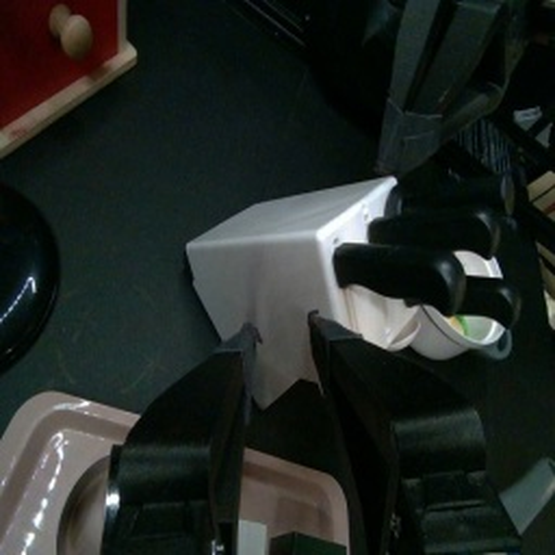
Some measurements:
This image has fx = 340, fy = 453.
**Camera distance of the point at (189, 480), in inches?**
2.7

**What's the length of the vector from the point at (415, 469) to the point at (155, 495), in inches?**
2.1

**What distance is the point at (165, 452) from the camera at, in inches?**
2.8

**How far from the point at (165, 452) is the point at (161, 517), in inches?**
0.4

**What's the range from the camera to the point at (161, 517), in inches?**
2.7

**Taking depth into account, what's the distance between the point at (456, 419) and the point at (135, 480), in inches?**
2.7

